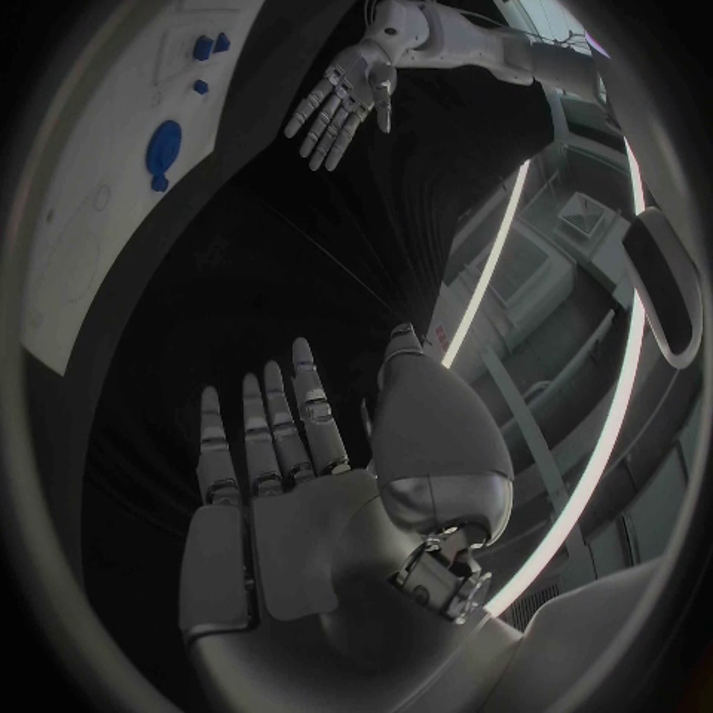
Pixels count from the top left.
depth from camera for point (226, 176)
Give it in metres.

0.376

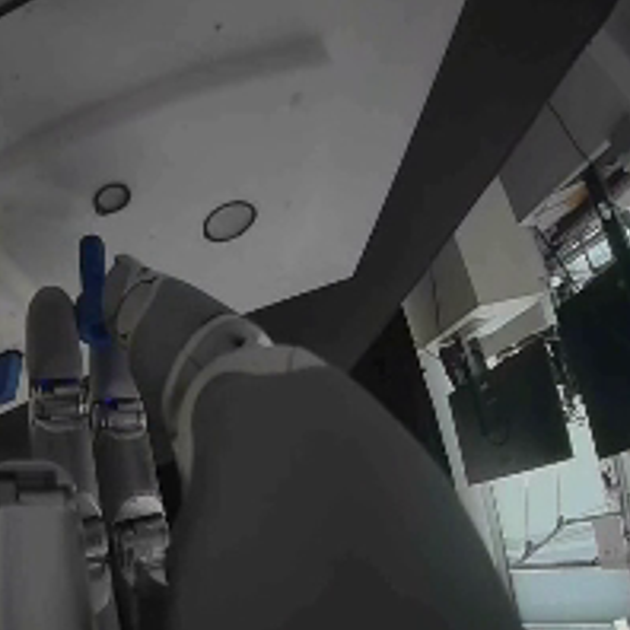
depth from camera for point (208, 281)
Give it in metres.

0.207

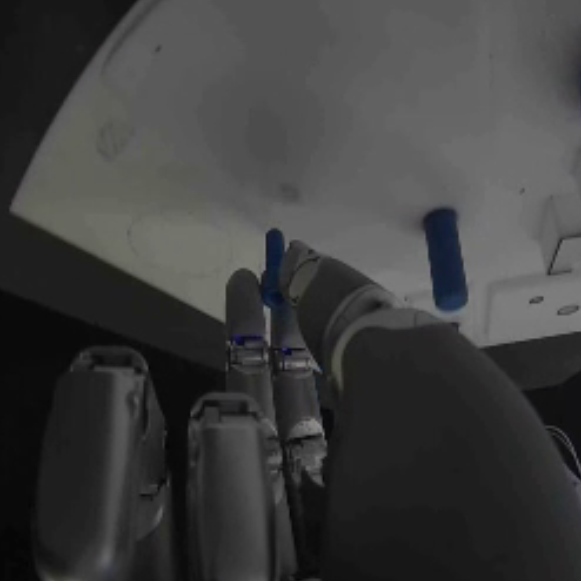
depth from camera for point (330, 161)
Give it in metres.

0.122

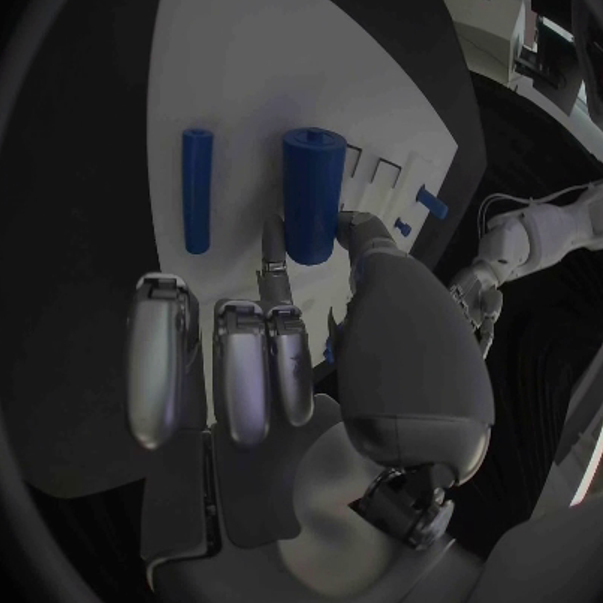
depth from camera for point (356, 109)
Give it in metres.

0.112

